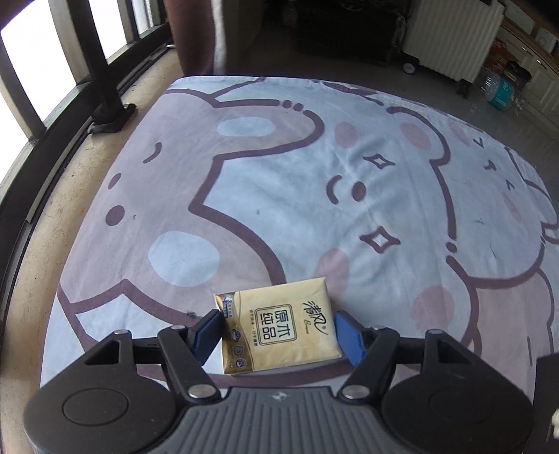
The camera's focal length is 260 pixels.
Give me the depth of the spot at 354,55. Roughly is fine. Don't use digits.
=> seventy centimetres
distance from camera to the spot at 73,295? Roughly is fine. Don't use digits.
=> nineteen centimetres
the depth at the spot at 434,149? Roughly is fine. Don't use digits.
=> twenty-seven centimetres
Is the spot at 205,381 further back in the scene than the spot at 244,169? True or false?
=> false
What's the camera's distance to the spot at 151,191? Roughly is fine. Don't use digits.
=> twenty-three centimetres
